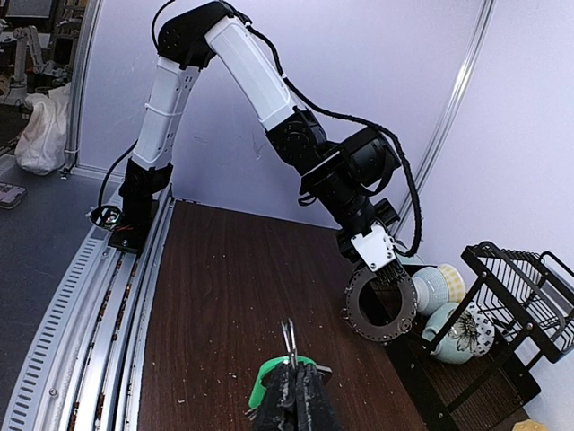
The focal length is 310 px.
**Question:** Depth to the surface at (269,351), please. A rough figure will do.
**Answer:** The distance from the camera to the surface at (269,351) is 17 in.

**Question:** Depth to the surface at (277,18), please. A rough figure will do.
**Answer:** The distance from the camera to the surface at (277,18) is 24 in.

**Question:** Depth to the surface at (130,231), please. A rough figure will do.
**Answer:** The distance from the camera to the surface at (130,231) is 21 in.

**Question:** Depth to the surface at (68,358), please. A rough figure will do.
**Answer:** The distance from the camera to the surface at (68,358) is 11 in.

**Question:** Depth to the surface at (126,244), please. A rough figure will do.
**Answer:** The distance from the camera to the surface at (126,244) is 20 in.

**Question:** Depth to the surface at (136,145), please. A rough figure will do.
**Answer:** The distance from the camera to the surface at (136,145) is 19 in.

